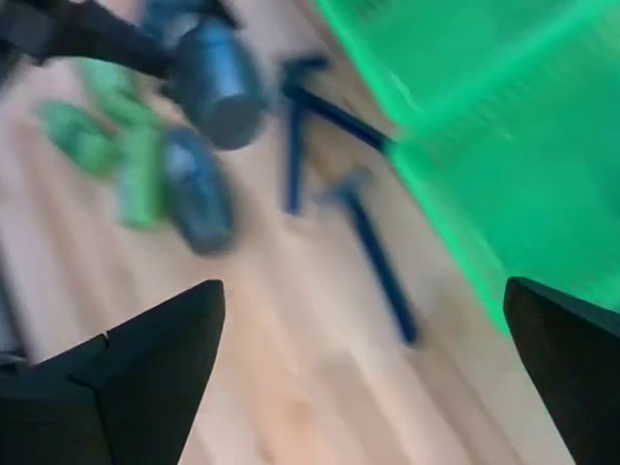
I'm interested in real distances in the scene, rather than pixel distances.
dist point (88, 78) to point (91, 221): 12.5 cm
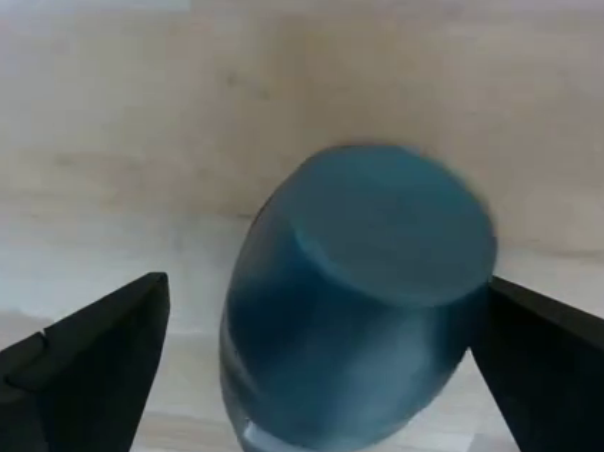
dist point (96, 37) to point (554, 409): 10.6 cm
